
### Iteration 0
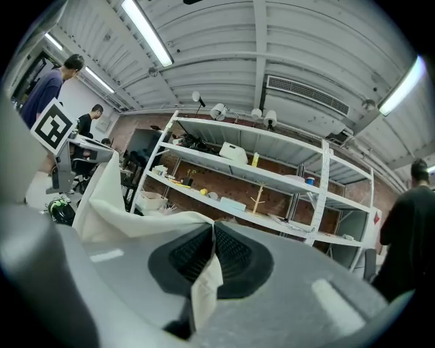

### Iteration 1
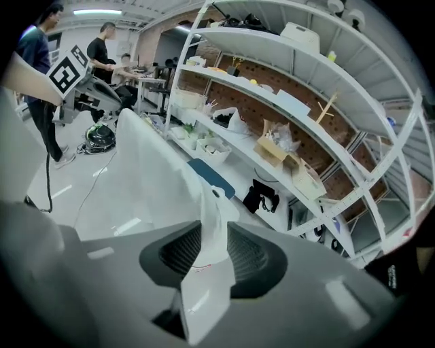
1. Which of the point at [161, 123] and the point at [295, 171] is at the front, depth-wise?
The point at [295, 171]
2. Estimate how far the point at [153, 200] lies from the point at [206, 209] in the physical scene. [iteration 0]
0.79 meters
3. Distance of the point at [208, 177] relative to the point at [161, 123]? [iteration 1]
1.15 meters
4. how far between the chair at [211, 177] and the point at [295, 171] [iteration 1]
0.71 meters
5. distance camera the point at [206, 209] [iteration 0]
1.54 meters
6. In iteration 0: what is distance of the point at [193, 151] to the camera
1.09 meters
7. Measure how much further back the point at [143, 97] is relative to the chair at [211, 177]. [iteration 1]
1.73 meters
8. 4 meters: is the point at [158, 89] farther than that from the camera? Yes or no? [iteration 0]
No
